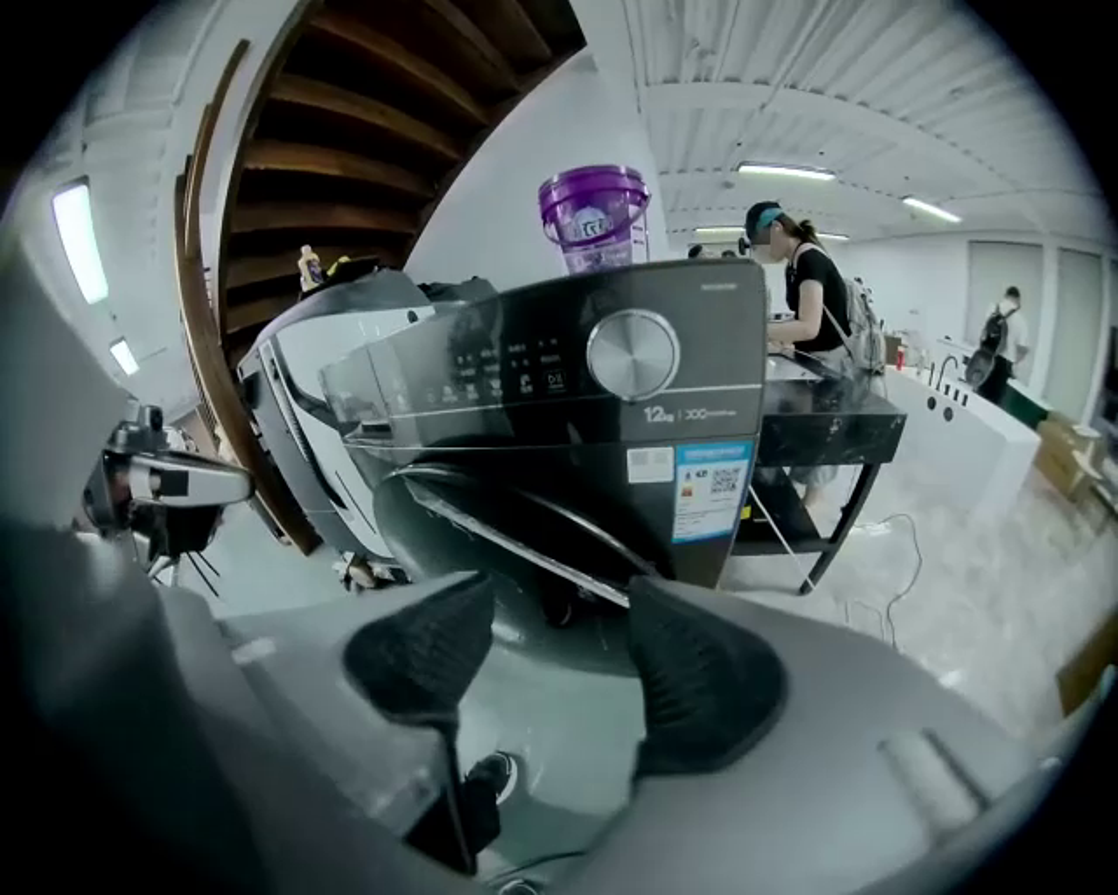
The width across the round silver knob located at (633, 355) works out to 0.066 m.
